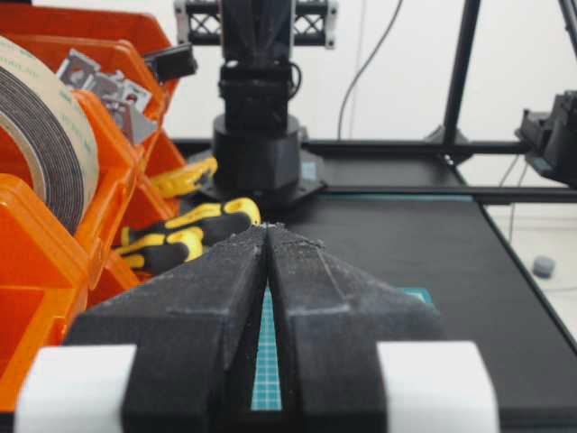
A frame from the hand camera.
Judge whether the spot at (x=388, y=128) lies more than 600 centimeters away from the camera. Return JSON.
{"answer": false}
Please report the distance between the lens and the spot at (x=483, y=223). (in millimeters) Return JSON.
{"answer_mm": 777}
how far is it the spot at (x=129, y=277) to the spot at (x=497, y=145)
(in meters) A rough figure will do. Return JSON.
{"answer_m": 0.87}
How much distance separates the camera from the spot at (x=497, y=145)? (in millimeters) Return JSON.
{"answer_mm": 1048}
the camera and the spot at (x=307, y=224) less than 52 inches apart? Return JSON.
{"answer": true}
